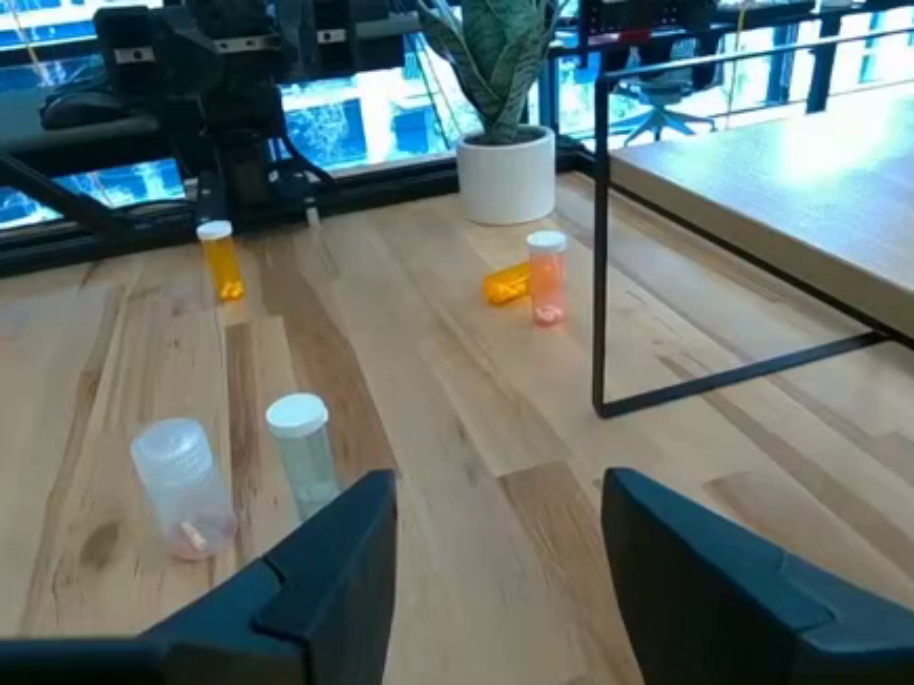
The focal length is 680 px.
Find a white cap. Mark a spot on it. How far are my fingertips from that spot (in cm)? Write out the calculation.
Where the fingertips would meet: pixel (512, 495), depth: about 10.9 cm
White cap: pixel (295, 417), depth: about 31.3 cm
Forward = object depth - fingertip depth = 31.3 - 10.9 = 20.4 cm
Right of the fingertips: about -8.0 cm
Down from the fingertips: about -0.1 cm
Distance = sqrt(forward^2 + right^2 + down^2) = sqrt(20.4^2 + (-8.0)^2 + (-0.1)^2) = 21.9 cm
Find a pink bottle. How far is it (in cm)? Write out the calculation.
Pixel: (547, 242)
Opposite edges: (547, 232), (547, 324)
Span in pixels = 324 - 232 = 92 px
Actual span: about 6.6 cm
Depth = focal length * actual span / span in pixels = 680 * 6.6 / 92 = 48.8 cm
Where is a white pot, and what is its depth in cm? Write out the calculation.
Pixel: (505, 171)
Opposite edges: (459, 175), (553, 175)
Span in pixels = 553 - 459 = 94 px
Actual span: about 9.1 cm
Depth = focal length * actual span / span in pixels = 680 * 9.1 / 94 = 65.8 cm
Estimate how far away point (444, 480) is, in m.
0.36
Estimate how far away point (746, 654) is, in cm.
6.6
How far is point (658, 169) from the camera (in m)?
0.28
